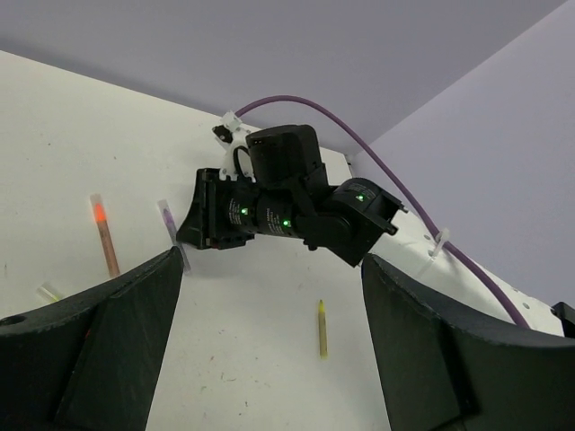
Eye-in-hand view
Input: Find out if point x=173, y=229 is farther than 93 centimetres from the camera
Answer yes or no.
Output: No.
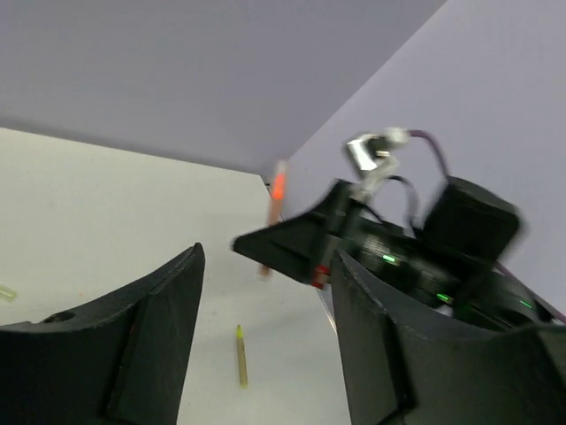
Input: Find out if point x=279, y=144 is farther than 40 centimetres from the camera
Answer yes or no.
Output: Yes.
